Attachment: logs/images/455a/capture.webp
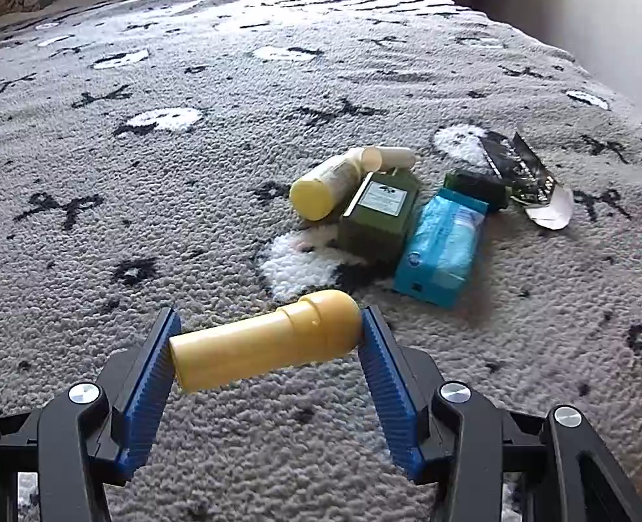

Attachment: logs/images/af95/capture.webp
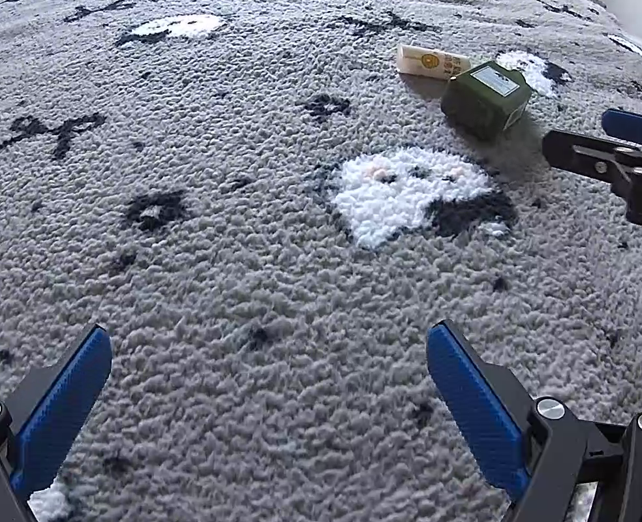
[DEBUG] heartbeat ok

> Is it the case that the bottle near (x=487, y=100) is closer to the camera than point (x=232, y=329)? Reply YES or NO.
NO
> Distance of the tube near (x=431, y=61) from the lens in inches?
9.5
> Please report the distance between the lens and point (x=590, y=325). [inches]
6.0
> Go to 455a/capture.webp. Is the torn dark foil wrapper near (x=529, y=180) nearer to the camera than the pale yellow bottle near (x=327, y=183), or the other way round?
pale yellow bottle
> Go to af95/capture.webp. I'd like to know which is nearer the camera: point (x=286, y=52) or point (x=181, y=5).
point (x=286, y=52)
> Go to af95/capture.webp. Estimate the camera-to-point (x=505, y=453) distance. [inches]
2.8
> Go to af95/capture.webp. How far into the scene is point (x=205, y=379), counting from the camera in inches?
5.0
